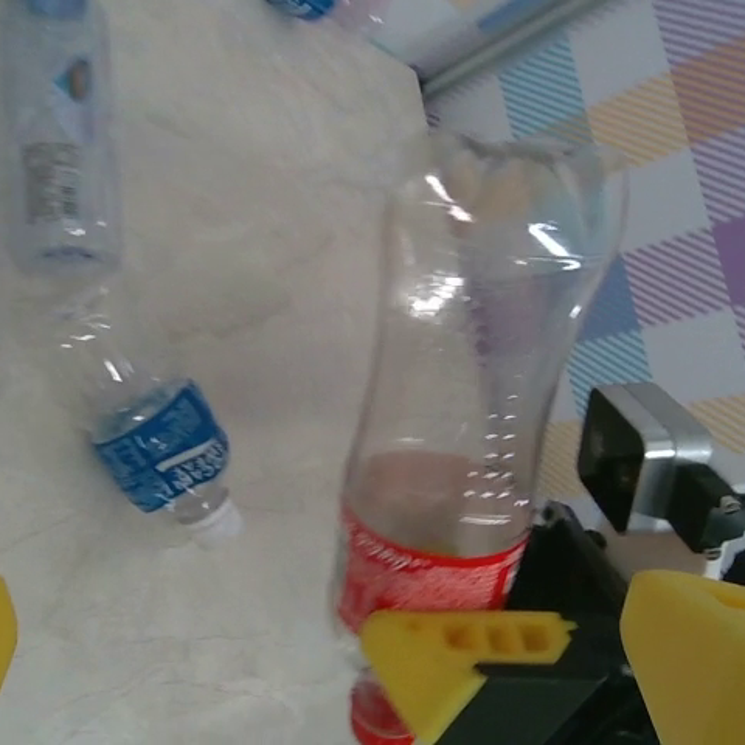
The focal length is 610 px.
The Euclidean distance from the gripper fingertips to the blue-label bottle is 0.228m.
